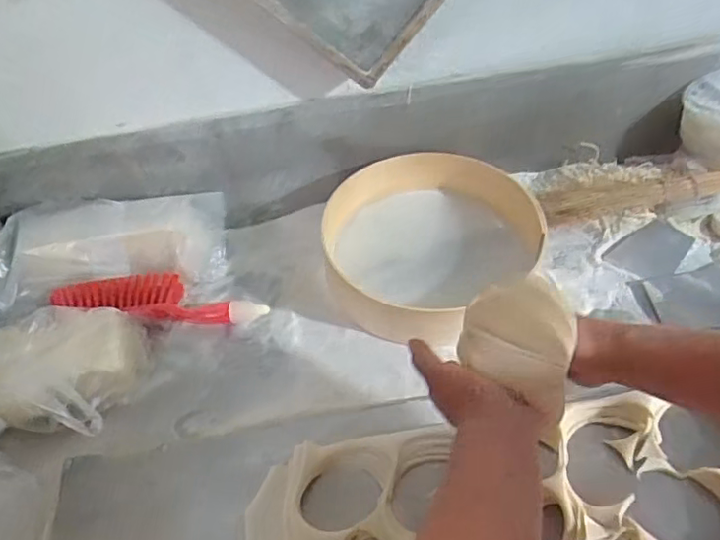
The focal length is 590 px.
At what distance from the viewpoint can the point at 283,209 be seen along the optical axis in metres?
0.99

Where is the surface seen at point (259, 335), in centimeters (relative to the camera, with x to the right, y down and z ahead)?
(-13.8, 9.0, 80.7)

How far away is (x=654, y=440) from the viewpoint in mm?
613

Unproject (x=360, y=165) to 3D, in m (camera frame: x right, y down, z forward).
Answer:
(0.001, -0.169, 0.953)

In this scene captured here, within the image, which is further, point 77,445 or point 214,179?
point 214,179

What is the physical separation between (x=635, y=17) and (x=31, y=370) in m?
0.92

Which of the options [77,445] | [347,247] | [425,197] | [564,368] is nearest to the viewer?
[564,368]

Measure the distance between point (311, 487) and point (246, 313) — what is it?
28.2 cm

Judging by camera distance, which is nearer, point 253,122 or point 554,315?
point 554,315

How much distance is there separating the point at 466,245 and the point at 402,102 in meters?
0.24

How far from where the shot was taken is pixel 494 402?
1.484 ft

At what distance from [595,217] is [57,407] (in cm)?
79.4

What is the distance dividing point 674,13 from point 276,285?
2.301 ft

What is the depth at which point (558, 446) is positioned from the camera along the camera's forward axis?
2.064 ft

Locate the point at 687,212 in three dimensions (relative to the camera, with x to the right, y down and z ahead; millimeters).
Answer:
(482, -85, 889)

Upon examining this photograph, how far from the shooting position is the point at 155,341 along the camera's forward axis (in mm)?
811

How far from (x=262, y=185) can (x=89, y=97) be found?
11.00 inches

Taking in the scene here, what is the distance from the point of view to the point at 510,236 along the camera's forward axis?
3.063 ft

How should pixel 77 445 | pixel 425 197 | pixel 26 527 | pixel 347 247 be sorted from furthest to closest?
pixel 425 197
pixel 347 247
pixel 77 445
pixel 26 527

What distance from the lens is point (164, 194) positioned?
925 mm

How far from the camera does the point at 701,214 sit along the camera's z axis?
887mm

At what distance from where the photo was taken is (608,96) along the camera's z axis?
0.93 metres

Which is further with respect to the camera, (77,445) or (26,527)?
(77,445)
